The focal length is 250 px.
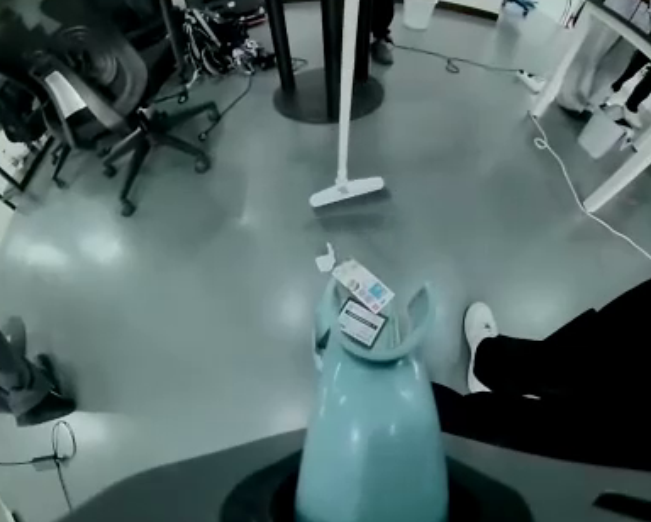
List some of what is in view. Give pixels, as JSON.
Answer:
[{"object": "handle", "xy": [353, 27]}]

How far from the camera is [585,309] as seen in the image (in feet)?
2.342

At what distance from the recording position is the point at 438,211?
0.953 m

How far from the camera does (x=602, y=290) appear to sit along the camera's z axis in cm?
72.9

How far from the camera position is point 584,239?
0.833 metres

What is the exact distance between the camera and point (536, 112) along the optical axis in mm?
1174

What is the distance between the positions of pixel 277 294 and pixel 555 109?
2.133 metres

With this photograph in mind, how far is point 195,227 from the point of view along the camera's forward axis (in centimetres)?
105.2

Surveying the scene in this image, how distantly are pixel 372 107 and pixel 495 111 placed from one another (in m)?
0.744

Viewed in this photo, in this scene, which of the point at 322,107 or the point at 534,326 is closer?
the point at 534,326

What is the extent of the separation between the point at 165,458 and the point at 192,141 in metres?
1.461

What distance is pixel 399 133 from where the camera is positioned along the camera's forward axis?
1163 mm

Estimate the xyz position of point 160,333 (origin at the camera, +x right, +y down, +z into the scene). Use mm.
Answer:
(-632, 252, 884)

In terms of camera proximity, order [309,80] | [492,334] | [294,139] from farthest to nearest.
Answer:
[309,80], [294,139], [492,334]

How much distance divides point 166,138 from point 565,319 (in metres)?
1.897

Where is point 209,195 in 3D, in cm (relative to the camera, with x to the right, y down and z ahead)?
(-51.5, -29.4, 111.7)

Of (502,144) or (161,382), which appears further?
(502,144)

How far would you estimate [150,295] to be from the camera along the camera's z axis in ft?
3.127
